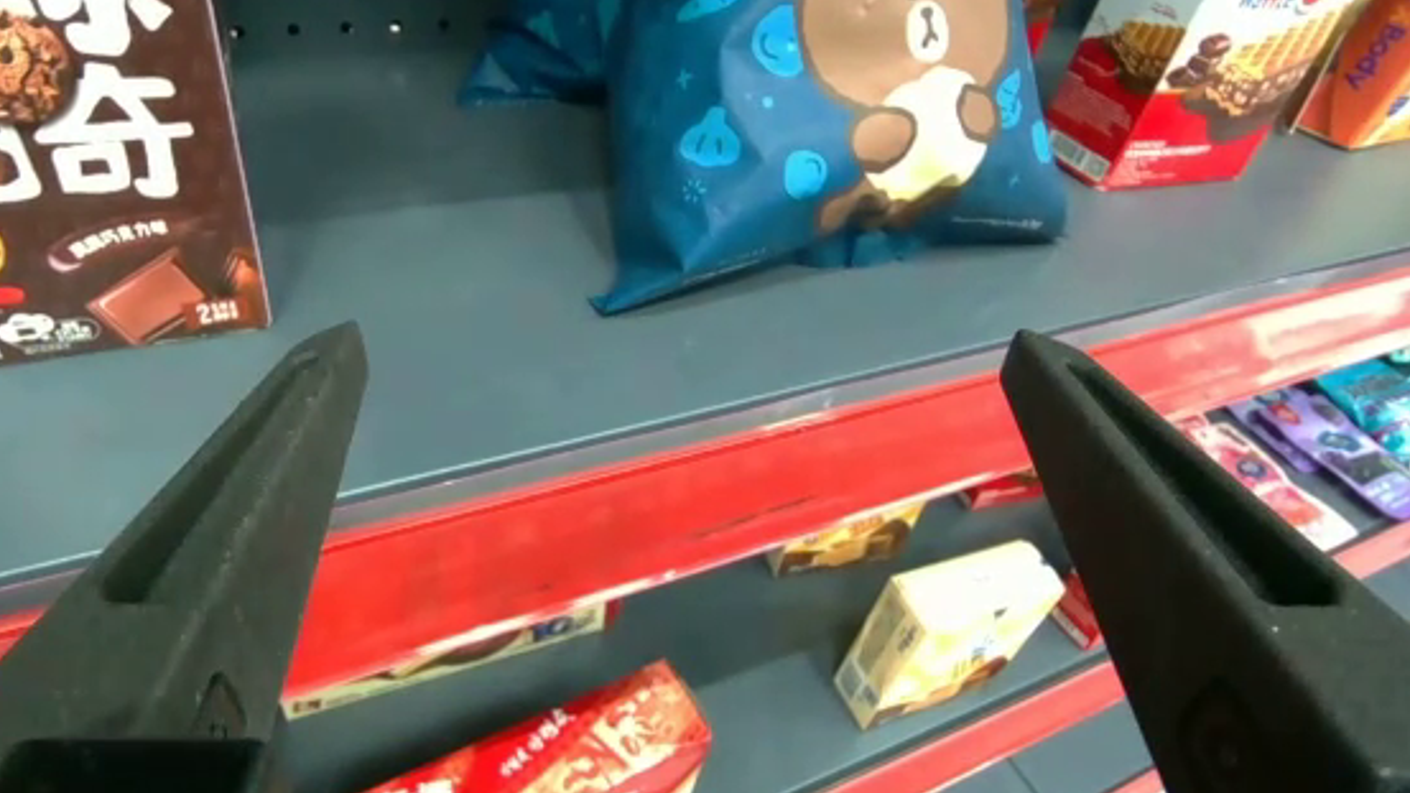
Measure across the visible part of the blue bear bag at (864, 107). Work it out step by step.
Physical size ≈ 15.1 cm
Endpoints: (612, 116), (1040, 102)
Apparent size = √((1040 − 612)² + (116 − 102)²) = 428 px
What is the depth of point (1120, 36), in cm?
35.9
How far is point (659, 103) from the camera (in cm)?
27.2
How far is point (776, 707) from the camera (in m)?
0.640
